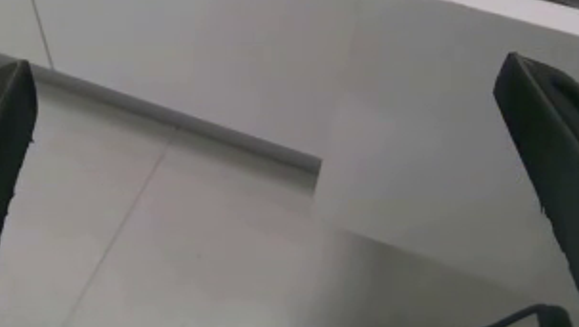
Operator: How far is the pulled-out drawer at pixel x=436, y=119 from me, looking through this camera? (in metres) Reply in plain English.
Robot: That's 0.337m.
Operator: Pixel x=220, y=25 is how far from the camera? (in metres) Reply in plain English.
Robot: The camera is 0.624m from pixel x=220, y=25.
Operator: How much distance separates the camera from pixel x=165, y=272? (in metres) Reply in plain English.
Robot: I'd say 0.760m.
